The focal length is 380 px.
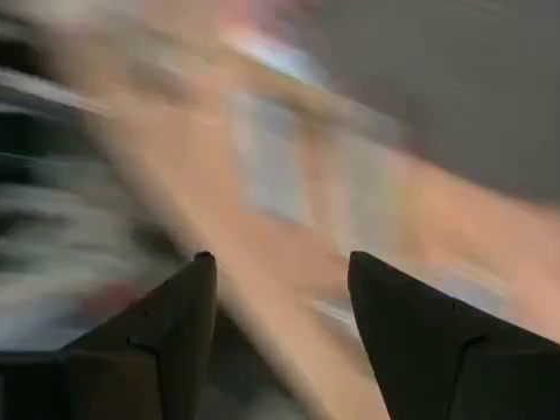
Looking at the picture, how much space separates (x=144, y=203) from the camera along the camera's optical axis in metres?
0.433

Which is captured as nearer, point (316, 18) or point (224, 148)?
point (316, 18)

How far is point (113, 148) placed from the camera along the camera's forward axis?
448 mm

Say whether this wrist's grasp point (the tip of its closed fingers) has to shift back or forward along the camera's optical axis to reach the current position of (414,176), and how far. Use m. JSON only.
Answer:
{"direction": "forward", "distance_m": 0.120}

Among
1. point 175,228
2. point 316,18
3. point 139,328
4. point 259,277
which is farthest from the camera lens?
point 175,228

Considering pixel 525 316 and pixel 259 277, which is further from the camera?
pixel 259 277

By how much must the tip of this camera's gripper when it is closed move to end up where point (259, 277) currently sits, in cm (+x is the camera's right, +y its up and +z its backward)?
(-2.2, -4.1, -23.0)

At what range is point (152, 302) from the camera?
0.074m

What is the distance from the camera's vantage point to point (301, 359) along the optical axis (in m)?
0.334

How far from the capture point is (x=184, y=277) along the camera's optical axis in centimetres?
8.8

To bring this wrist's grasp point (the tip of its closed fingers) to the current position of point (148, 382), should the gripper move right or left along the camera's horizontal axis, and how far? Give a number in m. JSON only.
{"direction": "left", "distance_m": 0.023}

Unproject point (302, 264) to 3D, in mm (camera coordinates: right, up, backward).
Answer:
(18, -43, -304)

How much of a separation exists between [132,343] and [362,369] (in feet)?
0.887

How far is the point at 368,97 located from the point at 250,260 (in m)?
0.176

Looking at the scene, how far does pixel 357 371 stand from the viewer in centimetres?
29.8

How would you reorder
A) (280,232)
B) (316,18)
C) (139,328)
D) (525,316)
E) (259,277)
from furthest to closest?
(259,277) → (280,232) → (316,18) → (525,316) → (139,328)

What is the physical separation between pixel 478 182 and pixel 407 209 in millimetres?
43

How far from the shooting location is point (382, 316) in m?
0.085

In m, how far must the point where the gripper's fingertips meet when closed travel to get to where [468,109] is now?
0.149

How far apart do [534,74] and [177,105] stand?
0.273 m

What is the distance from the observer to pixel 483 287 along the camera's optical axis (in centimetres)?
22.3

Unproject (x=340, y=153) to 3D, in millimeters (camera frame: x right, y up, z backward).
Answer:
(39, 38, -256)

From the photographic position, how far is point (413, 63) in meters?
0.212

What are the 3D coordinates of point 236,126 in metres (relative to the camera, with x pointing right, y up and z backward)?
(-0.036, 0.068, -0.308)

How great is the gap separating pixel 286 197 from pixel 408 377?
226mm

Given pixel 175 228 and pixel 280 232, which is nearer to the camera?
pixel 280 232

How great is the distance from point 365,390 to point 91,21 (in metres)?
0.458
